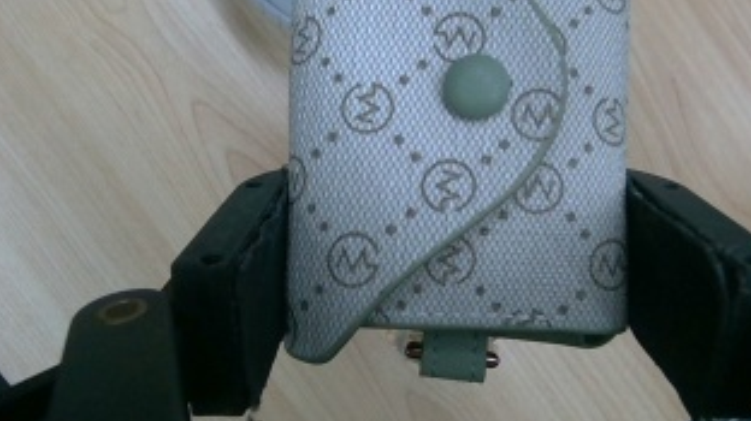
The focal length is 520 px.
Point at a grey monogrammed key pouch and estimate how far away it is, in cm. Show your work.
Position in the image: (460, 18)
Edges: (292, 119), (625, 123)
Span in pixels = sqrt((625 - 292)^2 + (123 - 119)^2) = 333 px
Physical span: about 5.5 cm
Distance = focal length * physical span / span in pixels = 520 * 5.5 / 333 = 8.6 cm
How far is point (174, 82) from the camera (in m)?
0.243
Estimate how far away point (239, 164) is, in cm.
24.7
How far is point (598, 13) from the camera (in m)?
0.085
